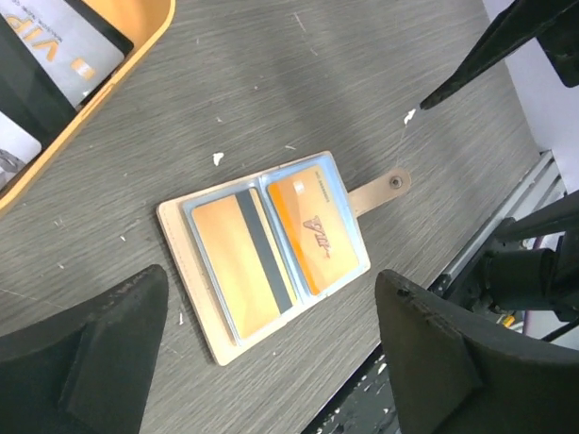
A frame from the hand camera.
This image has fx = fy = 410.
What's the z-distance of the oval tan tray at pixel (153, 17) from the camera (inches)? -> 9.1 in
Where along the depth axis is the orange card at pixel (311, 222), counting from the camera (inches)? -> 11.7 in
